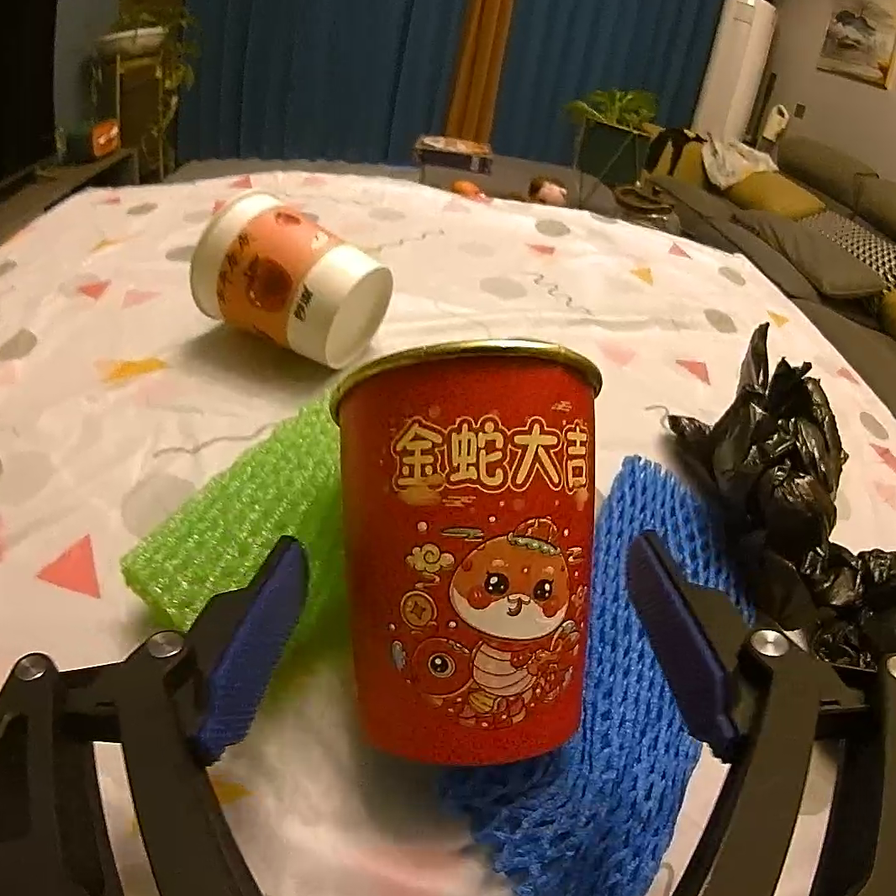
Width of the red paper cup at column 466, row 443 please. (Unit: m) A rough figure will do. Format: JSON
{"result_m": 0.05}
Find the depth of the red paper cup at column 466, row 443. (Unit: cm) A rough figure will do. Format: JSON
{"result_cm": 9}
